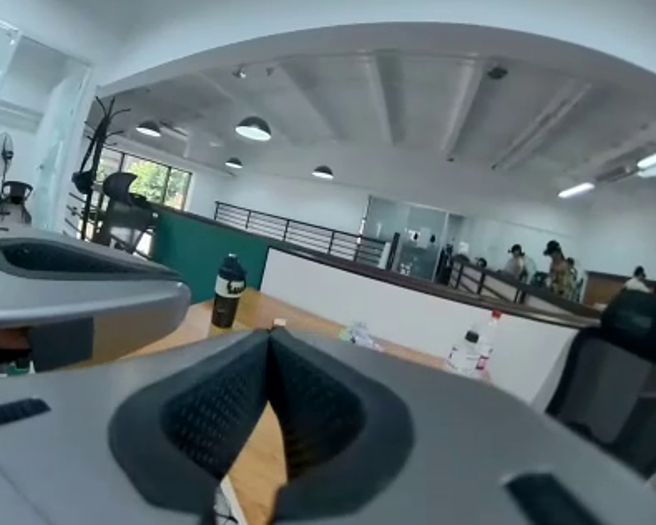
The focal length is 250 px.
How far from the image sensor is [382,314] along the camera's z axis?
95.2 centimetres

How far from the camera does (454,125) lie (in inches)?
157.81

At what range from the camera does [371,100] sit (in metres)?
3.855

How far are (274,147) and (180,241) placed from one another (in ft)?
17.401

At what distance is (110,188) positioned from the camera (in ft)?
3.268

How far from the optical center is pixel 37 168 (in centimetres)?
180.0

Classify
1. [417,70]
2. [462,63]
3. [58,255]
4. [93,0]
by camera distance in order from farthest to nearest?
[417,70] > [462,63] > [93,0] > [58,255]

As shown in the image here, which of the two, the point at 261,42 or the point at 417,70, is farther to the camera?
the point at 417,70

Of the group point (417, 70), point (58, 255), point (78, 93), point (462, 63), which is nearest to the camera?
point (58, 255)

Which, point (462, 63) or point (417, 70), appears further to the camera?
point (417, 70)

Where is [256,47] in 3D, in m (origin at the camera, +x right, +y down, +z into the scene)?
(-0.370, -1.273, 1.102)

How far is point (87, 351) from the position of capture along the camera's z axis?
0.203 feet

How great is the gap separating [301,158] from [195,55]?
15.465ft

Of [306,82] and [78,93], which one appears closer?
[78,93]

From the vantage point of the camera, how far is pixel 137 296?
8.0cm

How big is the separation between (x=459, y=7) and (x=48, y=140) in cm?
435.9

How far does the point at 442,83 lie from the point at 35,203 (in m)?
6.218

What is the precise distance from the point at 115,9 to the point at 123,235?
2706mm

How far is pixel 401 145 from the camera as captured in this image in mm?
5336

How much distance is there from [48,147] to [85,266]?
4040mm

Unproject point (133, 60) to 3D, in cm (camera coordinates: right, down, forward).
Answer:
(-175.5, -185.3, 138.0)

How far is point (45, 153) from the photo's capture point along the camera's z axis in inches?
68.54

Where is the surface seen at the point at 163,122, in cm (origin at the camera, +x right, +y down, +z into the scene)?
(-350.7, -298.9, 407.0)
